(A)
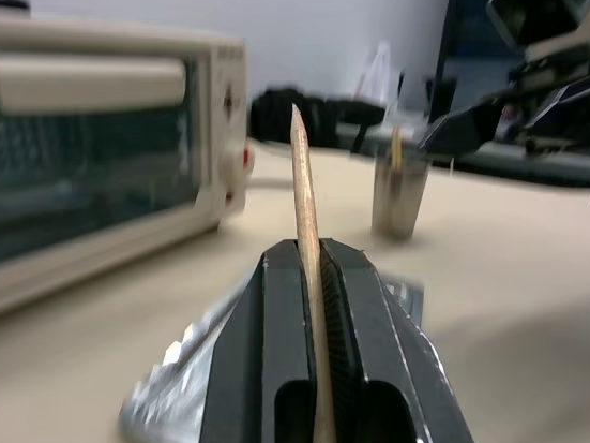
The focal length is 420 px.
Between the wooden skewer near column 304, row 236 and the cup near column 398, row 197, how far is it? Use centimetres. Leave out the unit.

38.0

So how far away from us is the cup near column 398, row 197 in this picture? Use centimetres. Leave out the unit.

45.9

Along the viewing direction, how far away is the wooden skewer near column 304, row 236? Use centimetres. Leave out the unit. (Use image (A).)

9.7

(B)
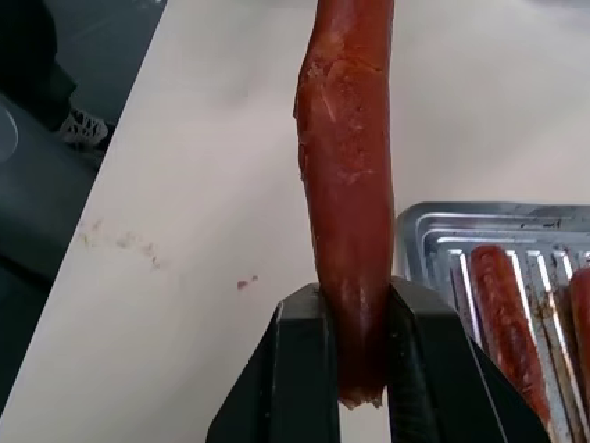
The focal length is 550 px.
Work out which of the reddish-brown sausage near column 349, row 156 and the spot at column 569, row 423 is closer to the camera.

reddish-brown sausage near column 349, row 156

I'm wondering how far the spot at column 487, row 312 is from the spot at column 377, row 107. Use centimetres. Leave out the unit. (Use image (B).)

14.7

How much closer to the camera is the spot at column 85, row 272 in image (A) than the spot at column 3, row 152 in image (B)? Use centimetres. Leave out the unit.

9.5

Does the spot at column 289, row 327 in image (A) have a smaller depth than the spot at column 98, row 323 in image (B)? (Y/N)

Y.

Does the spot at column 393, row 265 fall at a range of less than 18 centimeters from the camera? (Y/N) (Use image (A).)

N.

